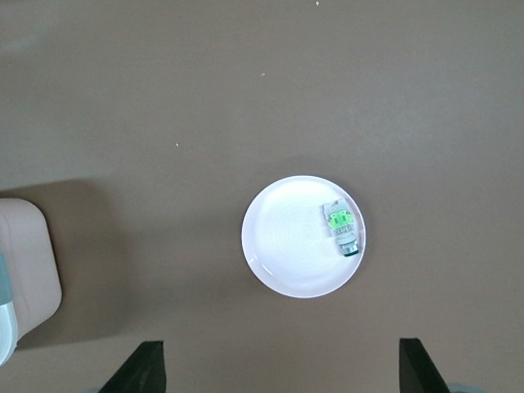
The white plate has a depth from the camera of twenty-four inches.
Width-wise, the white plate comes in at seven inches.
